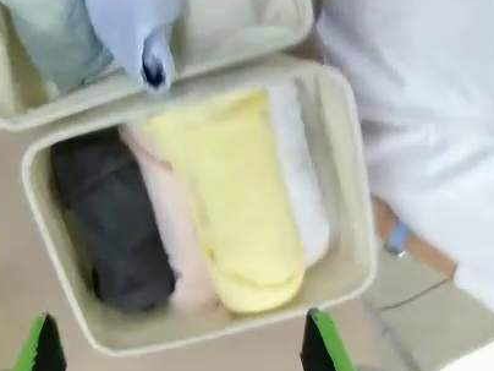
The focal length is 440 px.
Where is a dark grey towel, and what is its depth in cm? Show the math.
Location: (97, 176)
Edge pixels: (81, 233), (152, 210)
Size in pixels = sqrt((152 - 81)^2 + (233 - 210)^2) = 75 px
Physical size: about 7.2 cm
Depth = focal length * physical size / size in pixels = 440 * 7.2 / 75 = 42.2 cm
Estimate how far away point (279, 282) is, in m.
0.39
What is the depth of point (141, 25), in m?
0.31
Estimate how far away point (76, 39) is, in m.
0.38
